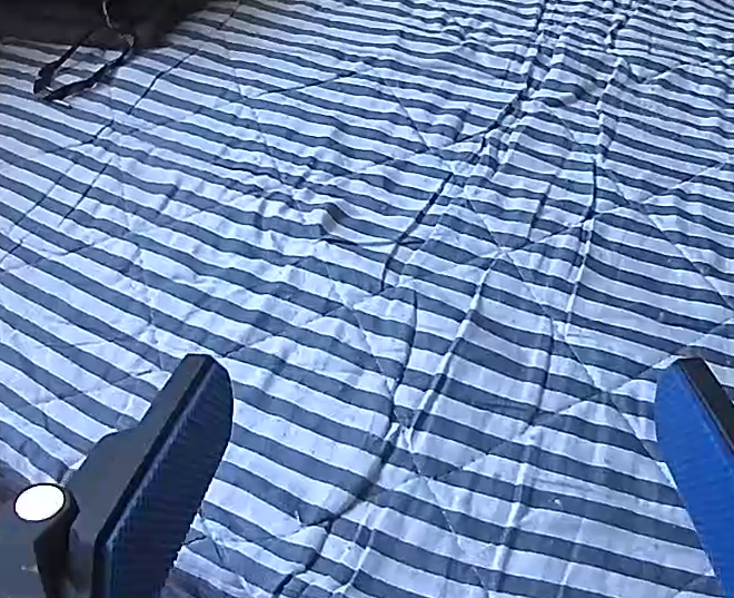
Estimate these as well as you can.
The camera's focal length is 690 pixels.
Let me check the distance from the bed @ 548,136 to the spot at pixel 78,290.
Roughly 326mm

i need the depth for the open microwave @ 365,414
No open microwave in view, so I can't say.

